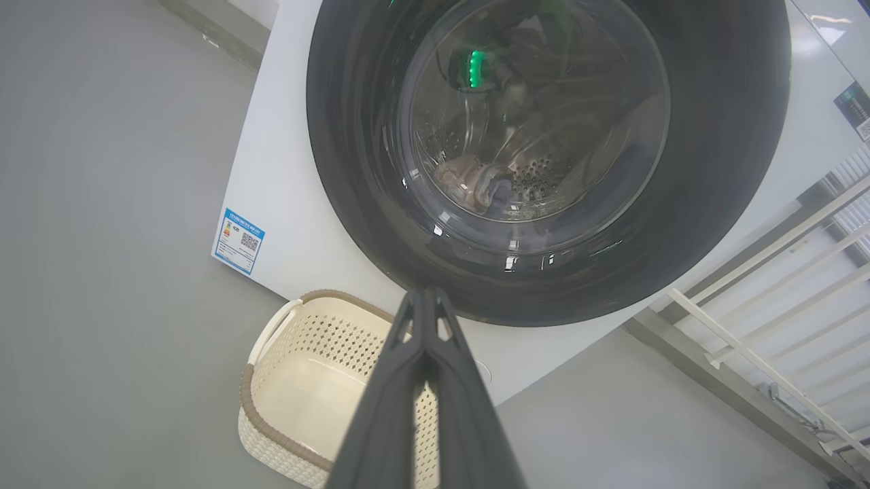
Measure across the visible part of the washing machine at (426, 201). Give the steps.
Actual size: about 74.9 cm
Edges: (224, 201), (793, 201)
Size in pixels = 793 - 224 = 569 px
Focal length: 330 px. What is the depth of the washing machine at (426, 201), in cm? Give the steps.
Depth = focal length * actual size / size in pixels = 330 * 74.9 / 569 = 43.4 cm
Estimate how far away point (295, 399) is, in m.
0.509
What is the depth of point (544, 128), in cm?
37.5
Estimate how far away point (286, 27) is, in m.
0.363
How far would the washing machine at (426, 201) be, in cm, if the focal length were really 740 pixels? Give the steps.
Depth = focal length * actual size / size in pixels = 740 * 74.9 / 569 = 97.4 cm
